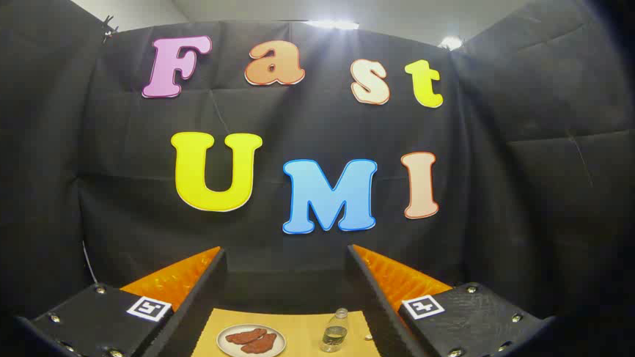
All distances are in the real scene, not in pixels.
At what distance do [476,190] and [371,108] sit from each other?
62.5cm

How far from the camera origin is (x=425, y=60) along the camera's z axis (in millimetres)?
957

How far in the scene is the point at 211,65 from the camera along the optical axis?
739 mm

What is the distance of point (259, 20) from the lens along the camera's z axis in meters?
0.80

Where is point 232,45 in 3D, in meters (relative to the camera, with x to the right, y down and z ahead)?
(-0.322, -0.597, 0.762)

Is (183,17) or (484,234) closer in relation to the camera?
(484,234)

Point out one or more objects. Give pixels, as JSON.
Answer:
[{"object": "small clear bottle", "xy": [333, 331]}, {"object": "pale plate", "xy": [251, 341]}]

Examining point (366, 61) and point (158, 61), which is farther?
point (366, 61)

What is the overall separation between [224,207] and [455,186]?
3.048 ft

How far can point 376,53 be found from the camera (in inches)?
35.49

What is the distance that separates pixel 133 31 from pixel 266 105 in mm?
789

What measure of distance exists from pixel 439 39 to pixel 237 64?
227.1cm

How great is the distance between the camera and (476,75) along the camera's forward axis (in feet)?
2.82

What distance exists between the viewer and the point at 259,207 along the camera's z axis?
76.5 centimetres

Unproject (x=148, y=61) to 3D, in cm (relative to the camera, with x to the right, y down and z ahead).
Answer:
(-65.7, -51.8, 66.1)

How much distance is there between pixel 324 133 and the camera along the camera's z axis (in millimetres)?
827

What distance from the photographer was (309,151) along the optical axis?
2.665 ft
